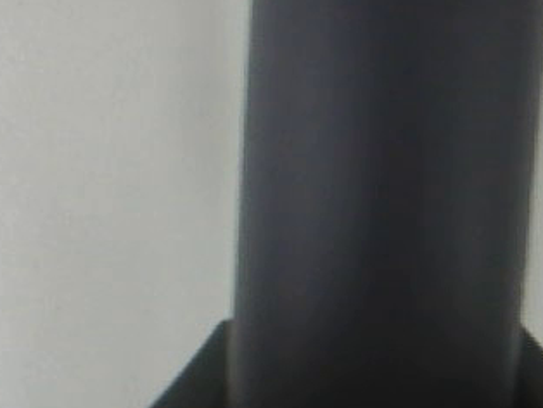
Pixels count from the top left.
The range offset of the point at [64, 71] beyond the point at [357, 215] is 13.5 centimeters.
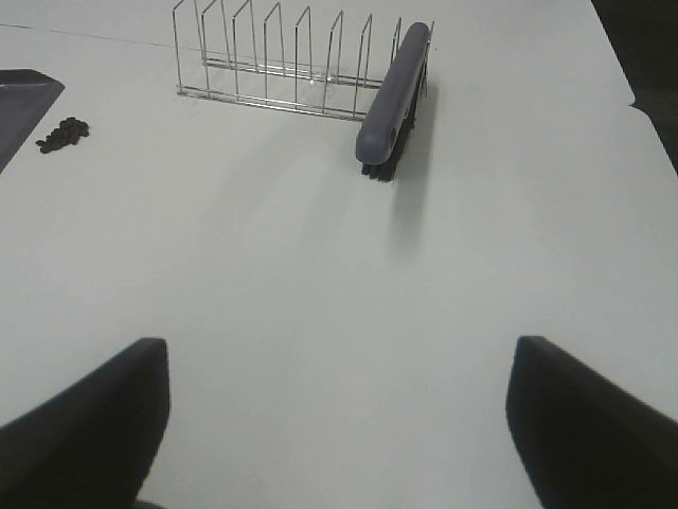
The range offset of the point at [511, 130] beyond the point at [643, 372] is 22.8 centimeters.
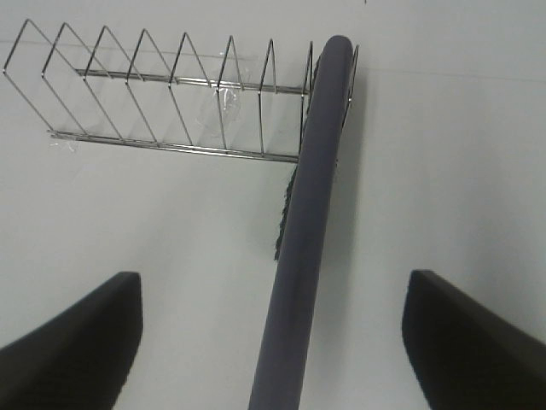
The range offset of the point at [285, 248] beyond the point at [105, 318] is 20.4 centimeters.
